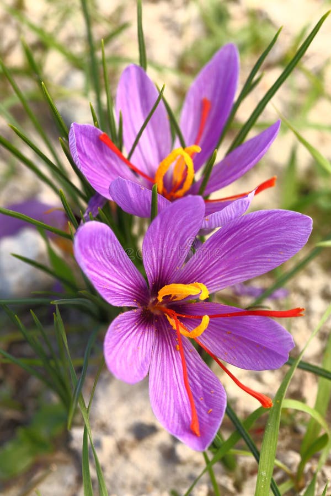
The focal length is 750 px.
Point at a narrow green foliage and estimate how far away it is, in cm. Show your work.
Position in the image: (248, 85)
Opposite edges: (216, 147), (281, 27)
Size in the image = sqrt((281 - 216)**2 + (147 - 27)**2) = 136 px
Real size ~ 3.5 cm
Depth = focal length * real size / size in the image = 750 * 3.5 / 136 = 19.3 cm
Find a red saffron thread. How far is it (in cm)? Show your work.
Position in the image: (186, 378)
Opposite edges: (172, 311), (198, 436)
Size in the image = sqrt((198 - 172)**2 + (436 - 311)**2) = 128 px
Real size ~ 2.7 cm
Depth = focal length * real size / size in the image = 750 * 2.7 / 128 = 15.8 cm
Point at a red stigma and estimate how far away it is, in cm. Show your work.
Position in the image: (248, 390)
Opposite edges: (195, 340), (270, 407)
Size in the image = sqrt((270 - 195)**2 + (407 - 340)**2) = 101 px
Real size ~ 2.2 cm
Depth = focal length * real size / size in the image = 750 * 2.2 / 101 = 16.3 cm
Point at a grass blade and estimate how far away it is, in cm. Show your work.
Position in the image: (146, 122)
Opposite edges: (127, 159), (165, 85)
Size in the image = sqrt((165 - 127)**2 + (159 - 85)**2) = 83 px
Real size ~ 1.9 cm
Depth = focal length * real size / size in the image = 750 * 1.9 / 83 = 17.2 cm
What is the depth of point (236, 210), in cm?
15.8
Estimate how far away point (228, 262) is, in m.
0.170
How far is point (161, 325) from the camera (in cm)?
17.5
